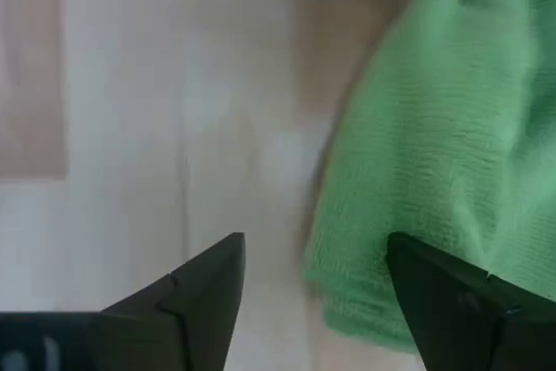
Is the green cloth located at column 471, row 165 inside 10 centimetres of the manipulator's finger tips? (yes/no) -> Yes.
